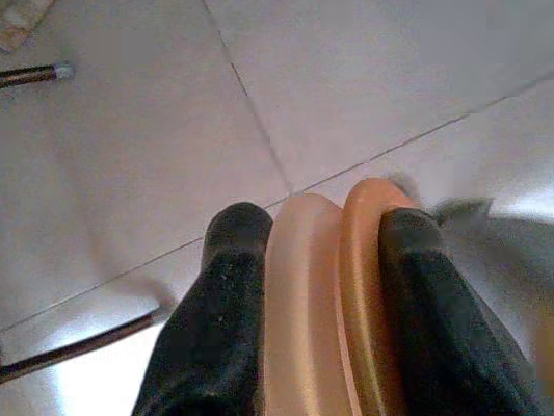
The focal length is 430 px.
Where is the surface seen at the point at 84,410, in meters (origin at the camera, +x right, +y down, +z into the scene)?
(-0.315, 0.332, 0.688)

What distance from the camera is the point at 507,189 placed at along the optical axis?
22.74 inches

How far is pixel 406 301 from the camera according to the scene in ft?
0.226

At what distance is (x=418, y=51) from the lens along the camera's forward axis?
575 mm

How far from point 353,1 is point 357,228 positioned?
1.917 ft

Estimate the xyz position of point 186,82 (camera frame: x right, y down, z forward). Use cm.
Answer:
(-13.7, -19.0, 64.2)

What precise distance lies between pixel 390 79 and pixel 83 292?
1.959 feet

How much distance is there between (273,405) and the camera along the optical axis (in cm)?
7.1

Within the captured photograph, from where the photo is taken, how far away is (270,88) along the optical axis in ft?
2.034

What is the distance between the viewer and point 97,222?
0.692m

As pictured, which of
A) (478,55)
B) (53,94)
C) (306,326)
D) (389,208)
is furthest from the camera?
(53,94)

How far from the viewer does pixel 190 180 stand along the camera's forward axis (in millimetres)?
651

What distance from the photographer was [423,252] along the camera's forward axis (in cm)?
7.7

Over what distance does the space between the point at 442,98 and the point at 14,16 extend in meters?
0.678

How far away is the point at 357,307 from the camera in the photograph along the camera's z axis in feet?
0.247

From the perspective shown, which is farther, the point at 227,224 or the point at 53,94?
the point at 53,94

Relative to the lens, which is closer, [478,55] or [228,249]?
[228,249]

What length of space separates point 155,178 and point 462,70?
1.563 ft

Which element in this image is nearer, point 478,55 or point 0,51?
point 478,55

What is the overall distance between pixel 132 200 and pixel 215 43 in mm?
275

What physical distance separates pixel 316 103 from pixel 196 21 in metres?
0.220

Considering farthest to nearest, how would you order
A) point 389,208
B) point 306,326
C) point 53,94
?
point 53,94 → point 389,208 → point 306,326

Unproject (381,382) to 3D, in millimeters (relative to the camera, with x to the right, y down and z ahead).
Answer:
(17, 28, 67)
